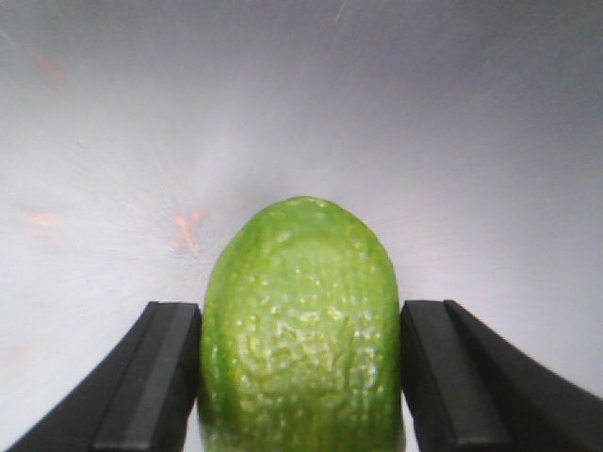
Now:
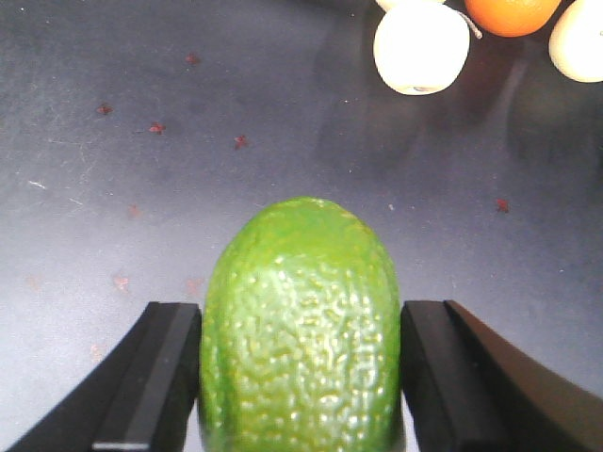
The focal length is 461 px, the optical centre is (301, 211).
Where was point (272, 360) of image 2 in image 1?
moved
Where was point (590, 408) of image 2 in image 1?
on the gripper
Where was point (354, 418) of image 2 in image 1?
moved
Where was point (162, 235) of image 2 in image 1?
[119, 129]
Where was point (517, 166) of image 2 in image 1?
out of view
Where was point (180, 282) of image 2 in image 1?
[160, 222]
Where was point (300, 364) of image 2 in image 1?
moved
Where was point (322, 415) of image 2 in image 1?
moved
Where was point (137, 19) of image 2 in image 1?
out of view
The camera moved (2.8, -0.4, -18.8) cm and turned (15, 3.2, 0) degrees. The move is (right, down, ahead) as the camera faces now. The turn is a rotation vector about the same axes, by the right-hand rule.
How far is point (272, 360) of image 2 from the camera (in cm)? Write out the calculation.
In image 1: it moved, so can't triangulate
Estimated depth ≈ 9.4 cm
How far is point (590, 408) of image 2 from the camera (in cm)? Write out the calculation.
In image 1: it moves with the camera, so can't triangulate
Estimated depth ≈ 6.9 cm
